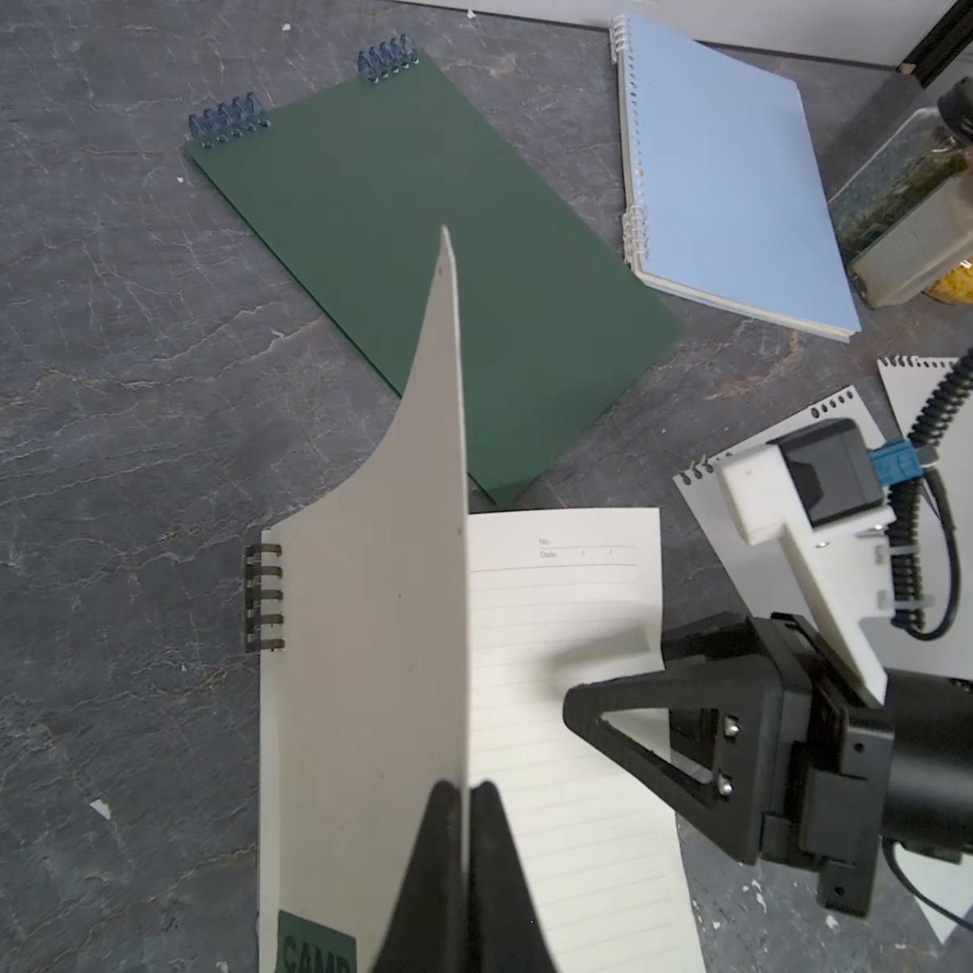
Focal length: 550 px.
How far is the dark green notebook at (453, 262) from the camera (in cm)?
33.6
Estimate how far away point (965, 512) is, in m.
0.377
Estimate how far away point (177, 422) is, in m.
0.258
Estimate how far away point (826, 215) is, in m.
0.443
